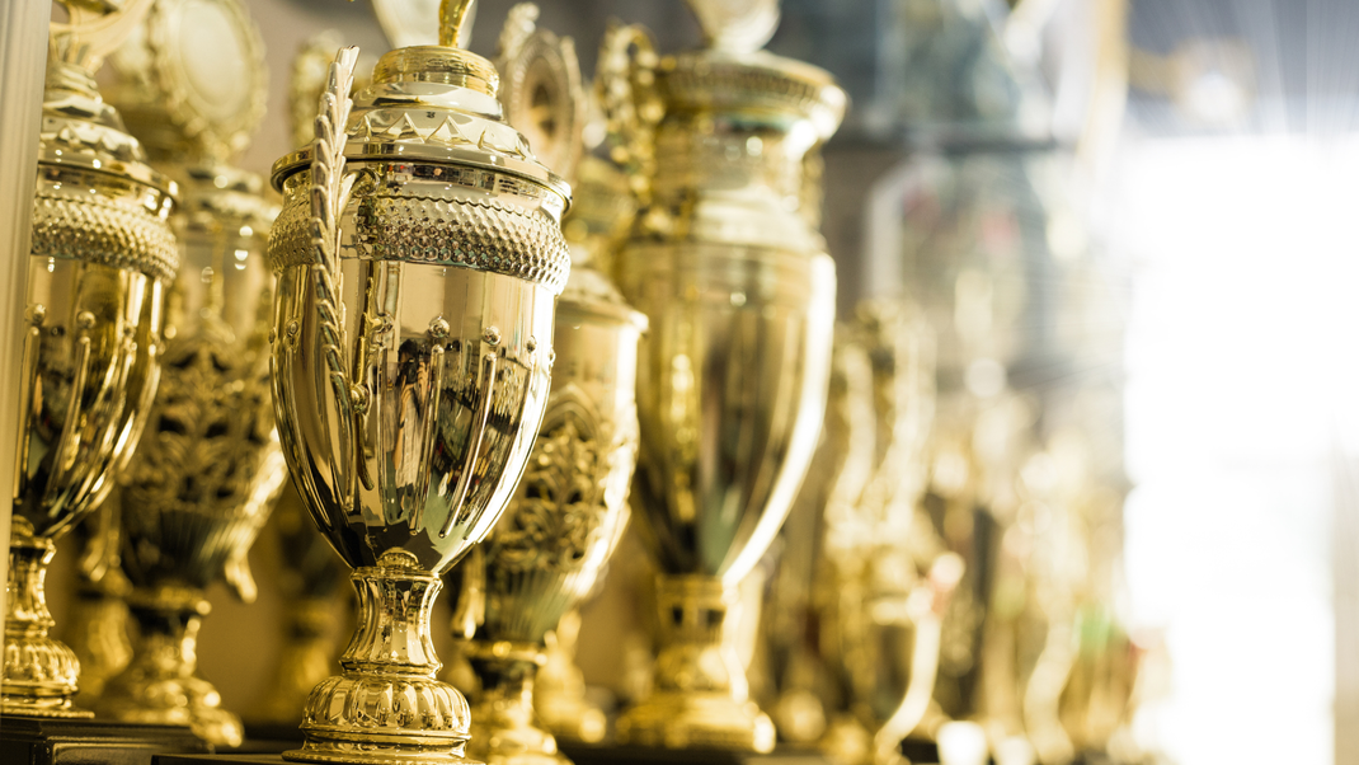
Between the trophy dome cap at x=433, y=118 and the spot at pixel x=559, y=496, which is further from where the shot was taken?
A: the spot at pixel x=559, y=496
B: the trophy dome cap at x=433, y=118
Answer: A
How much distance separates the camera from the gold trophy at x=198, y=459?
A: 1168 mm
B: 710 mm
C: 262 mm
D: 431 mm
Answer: A
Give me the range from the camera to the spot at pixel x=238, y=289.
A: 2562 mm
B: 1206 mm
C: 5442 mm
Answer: B
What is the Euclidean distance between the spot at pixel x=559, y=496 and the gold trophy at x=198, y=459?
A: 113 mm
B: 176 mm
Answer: B
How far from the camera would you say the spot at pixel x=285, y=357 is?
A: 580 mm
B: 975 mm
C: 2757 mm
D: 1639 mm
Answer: B
